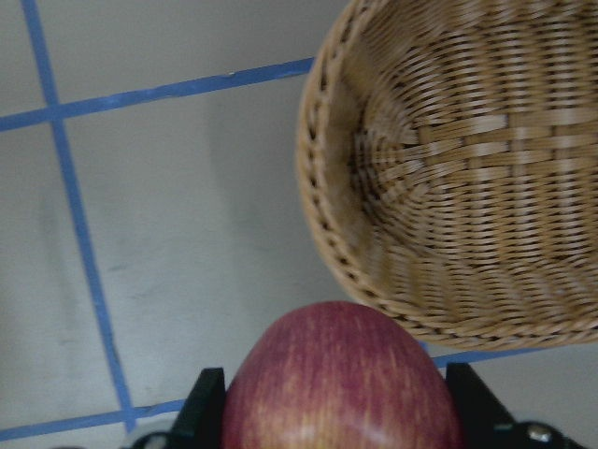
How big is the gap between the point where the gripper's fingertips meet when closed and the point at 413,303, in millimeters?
118

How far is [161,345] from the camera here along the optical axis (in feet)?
1.102

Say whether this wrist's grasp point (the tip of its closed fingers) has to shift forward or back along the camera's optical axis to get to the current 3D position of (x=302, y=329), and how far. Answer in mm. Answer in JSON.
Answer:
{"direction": "back", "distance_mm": 28}

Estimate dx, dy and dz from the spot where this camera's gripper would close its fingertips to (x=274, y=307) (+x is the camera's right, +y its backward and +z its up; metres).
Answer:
(-0.032, -0.171, -0.005)

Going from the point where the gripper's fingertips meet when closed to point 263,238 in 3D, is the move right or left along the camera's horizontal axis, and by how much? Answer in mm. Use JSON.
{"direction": "left", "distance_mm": 39}

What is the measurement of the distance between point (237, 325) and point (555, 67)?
292 millimetres

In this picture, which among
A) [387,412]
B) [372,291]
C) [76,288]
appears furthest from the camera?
[76,288]

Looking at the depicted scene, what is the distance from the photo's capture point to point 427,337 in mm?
255

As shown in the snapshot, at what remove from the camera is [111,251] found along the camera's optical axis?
1.058 ft

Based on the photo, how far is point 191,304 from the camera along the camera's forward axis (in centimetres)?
33.0

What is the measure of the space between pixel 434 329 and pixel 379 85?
16.3 centimetres

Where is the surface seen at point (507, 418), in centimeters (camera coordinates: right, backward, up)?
(5.4, -11.3, -5.1)

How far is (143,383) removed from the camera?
34.1cm

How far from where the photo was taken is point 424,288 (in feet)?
0.927

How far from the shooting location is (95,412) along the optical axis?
0.345m

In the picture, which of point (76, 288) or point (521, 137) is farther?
point (76, 288)

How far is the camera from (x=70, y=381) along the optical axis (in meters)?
0.341

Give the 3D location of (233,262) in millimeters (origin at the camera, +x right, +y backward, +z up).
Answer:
(-51, -325, -28)

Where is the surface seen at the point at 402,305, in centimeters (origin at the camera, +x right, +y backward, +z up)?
(5.9, -25.2, -4.7)

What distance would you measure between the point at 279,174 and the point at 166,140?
0.275 ft

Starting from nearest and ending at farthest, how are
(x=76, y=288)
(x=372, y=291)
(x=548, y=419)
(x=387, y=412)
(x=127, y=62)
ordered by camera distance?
(x=387, y=412), (x=372, y=291), (x=127, y=62), (x=76, y=288), (x=548, y=419)

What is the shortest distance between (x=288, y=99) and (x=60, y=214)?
0.186m

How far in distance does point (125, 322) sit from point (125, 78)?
180 mm

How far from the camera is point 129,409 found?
345 mm

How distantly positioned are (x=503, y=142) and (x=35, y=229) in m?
0.343

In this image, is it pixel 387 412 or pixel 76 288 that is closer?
pixel 387 412

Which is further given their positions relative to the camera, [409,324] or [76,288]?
[76,288]
